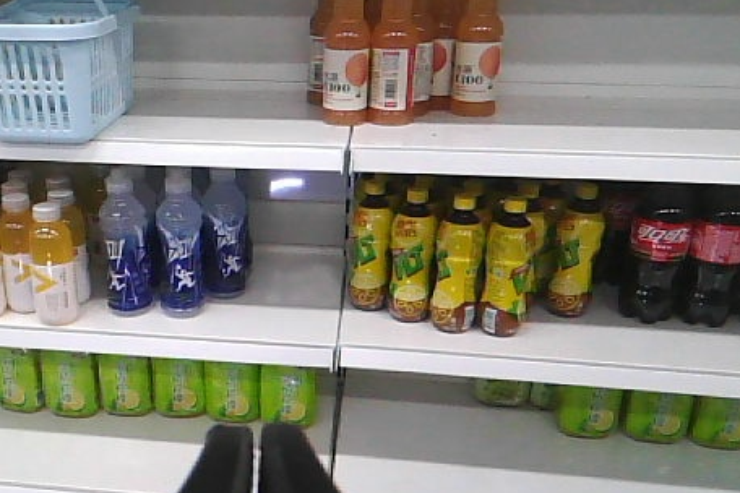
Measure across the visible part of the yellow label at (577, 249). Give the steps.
Physical size ≈ 12.8 cm
Endpoints: (572, 296), (582, 214)
Size in the image = √((582 − 572)² + (296 − 214)²) = 83 px
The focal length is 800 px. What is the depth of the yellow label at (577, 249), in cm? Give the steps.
Distance from the camera = focal length × physical size ÷ size in the image = 800 × 12.8 ÷ 83 = 123.4 cm
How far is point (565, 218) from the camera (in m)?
1.177
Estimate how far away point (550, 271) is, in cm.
124.0
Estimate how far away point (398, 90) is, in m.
1.114
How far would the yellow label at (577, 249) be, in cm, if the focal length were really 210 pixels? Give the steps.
Distance from the camera = focal length × physical size ÷ size in the image = 210 × 12.8 ÷ 83 = 32.4 cm
